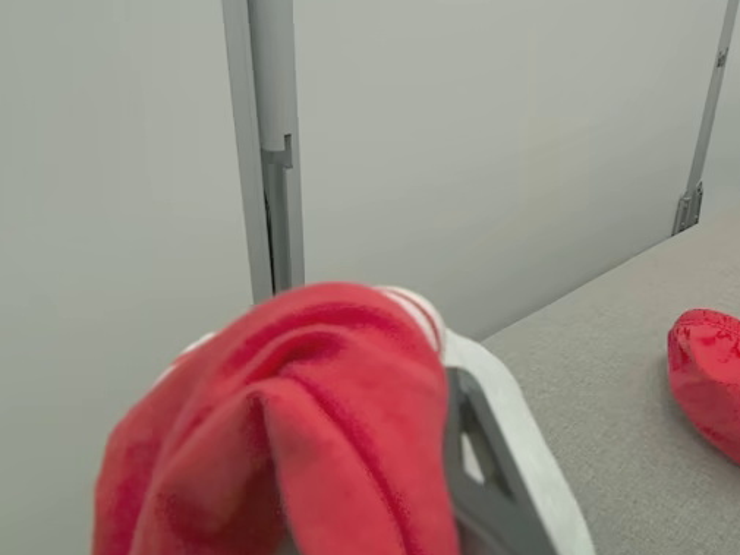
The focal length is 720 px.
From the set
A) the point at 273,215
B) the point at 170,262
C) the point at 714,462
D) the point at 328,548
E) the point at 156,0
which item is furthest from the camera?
the point at 273,215

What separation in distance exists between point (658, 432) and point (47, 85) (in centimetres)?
50.9

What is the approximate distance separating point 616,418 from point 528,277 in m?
0.633

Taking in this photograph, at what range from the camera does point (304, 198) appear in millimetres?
757

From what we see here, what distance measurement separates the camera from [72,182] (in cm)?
58.1

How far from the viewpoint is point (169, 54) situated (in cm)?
61.0

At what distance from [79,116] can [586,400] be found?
1.456ft

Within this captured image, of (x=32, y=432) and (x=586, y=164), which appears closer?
(x=32, y=432)

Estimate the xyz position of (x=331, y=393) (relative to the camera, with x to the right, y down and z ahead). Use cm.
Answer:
(-0.4, 1.3, 8.0)

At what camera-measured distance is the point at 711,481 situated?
44.6 cm

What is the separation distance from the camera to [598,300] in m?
0.705

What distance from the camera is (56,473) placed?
0.634m

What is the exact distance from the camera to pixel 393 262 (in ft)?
2.916

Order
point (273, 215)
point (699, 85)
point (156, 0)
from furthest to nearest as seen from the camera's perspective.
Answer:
point (699, 85) > point (273, 215) > point (156, 0)

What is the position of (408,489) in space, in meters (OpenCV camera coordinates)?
(0.004, 0.022, 0.073)

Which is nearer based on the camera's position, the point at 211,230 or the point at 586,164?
the point at 211,230

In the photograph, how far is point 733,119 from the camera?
1430 mm

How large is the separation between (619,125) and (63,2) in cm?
91.6

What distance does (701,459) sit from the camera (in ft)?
1.522

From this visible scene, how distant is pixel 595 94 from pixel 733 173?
0.553 metres

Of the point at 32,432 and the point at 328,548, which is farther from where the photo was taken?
the point at 32,432

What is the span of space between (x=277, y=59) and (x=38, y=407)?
37.2 cm

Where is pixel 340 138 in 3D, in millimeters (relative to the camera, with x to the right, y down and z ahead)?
(-29, -144, 769)
